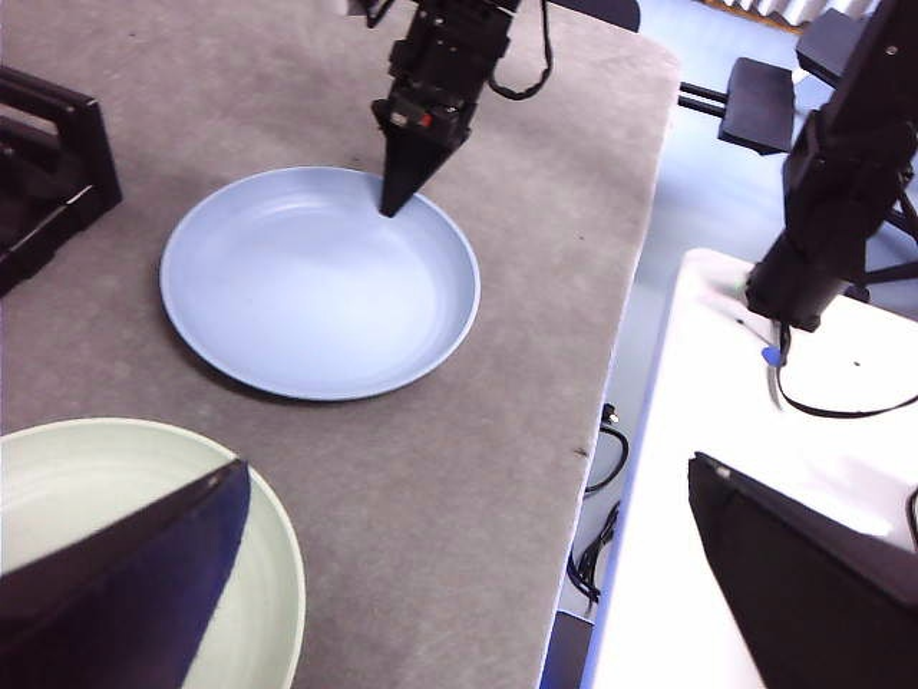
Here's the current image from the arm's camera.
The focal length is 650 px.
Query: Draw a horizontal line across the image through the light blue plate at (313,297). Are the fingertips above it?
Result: No.
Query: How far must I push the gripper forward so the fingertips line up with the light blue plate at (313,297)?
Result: 0.307m or so.
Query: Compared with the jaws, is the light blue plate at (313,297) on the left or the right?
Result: Confirmed: left.
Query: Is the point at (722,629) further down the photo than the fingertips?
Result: Yes.
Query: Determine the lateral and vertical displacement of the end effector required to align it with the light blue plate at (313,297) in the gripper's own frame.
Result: It's 0.105m to the left and 0.051m down in the gripper's frame.
